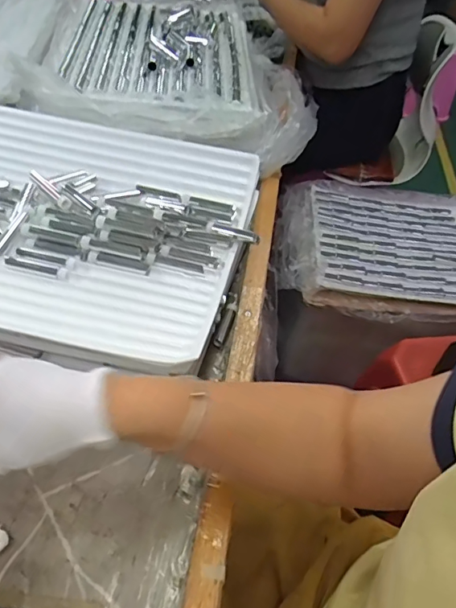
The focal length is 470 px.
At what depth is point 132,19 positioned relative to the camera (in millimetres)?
937

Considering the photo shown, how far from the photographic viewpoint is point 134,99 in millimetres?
682

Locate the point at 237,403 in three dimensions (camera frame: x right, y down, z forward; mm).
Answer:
(7, 72, 345)

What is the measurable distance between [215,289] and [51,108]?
15.55 inches

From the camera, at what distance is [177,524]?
415mm

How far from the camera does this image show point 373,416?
0.342m

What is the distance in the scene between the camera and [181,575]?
38.9cm

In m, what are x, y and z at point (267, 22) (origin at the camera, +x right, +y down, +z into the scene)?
(0.099, -0.710, 1.197)

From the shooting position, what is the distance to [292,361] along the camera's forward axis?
1.104 m

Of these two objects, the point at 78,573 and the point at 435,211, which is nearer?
the point at 78,573

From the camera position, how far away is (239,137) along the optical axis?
704 mm

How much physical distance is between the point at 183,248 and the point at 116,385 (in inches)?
9.07

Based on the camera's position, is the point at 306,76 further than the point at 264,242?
Yes

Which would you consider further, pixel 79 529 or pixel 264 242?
pixel 264 242

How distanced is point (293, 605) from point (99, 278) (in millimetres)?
360

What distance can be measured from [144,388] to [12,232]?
10.67 inches

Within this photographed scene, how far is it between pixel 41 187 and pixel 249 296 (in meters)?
0.267

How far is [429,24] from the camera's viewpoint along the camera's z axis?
1.170m

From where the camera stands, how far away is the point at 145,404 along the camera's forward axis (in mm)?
328

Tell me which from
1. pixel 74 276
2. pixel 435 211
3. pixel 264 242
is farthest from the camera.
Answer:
pixel 435 211

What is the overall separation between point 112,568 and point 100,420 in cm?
16.9

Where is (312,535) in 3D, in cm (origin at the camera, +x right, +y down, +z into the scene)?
(8.9, 24.2, 49.5)

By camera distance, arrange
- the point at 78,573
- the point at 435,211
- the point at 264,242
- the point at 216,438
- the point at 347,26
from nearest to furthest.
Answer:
1. the point at 216,438
2. the point at 78,573
3. the point at 264,242
4. the point at 347,26
5. the point at 435,211
